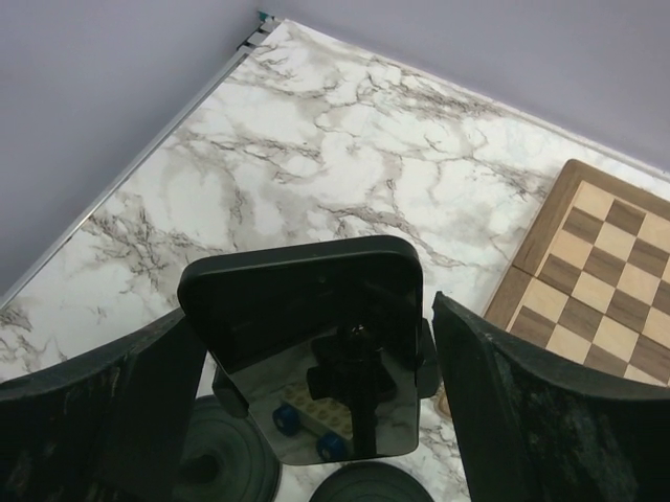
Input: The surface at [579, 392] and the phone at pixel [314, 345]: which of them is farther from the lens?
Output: phone at pixel [314, 345]
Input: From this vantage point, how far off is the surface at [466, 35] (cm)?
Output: 44.3
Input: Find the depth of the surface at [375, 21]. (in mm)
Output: 494
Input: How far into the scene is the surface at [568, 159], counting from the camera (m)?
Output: 0.416
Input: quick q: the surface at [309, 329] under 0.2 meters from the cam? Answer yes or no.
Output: Yes
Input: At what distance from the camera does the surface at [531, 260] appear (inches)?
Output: 14.6
